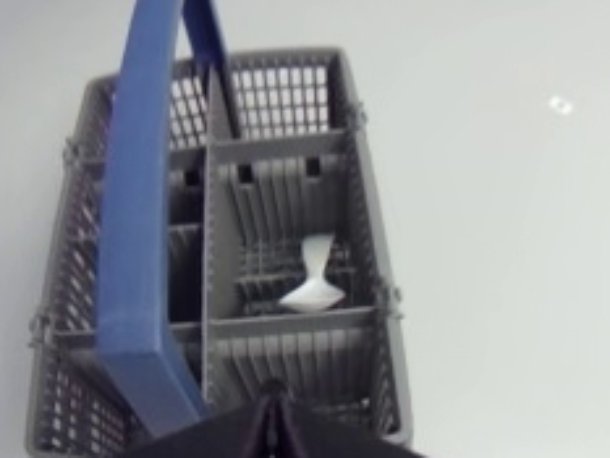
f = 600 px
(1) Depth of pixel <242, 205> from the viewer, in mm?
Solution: About 333 mm from the camera.
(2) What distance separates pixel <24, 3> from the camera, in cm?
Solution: It's 61.0 cm away.
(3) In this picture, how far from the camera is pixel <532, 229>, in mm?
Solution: About 388 mm.
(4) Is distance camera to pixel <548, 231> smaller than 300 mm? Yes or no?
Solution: No
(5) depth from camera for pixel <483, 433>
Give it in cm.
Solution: Looks like 31.2 cm.
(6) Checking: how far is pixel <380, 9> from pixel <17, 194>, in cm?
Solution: Looks like 36.6 cm.
